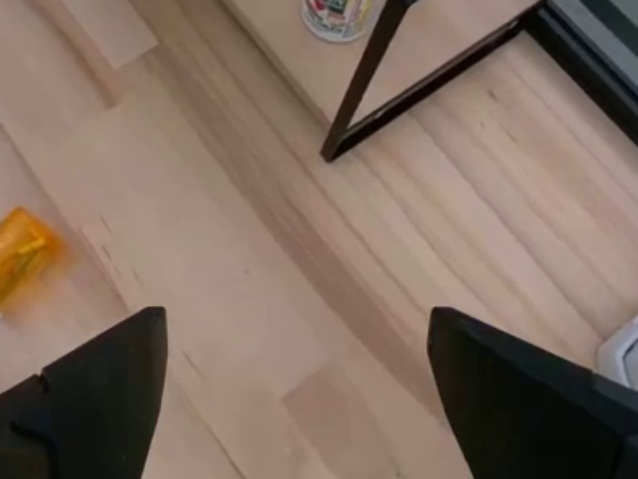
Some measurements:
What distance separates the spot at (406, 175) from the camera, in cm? 41
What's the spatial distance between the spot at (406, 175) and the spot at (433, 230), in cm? 5
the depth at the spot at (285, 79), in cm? 41
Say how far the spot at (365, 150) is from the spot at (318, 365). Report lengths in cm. 16
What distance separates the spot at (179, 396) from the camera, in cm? 34
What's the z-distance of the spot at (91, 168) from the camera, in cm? 37
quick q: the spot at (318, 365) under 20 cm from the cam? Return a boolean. false
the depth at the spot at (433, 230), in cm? 40
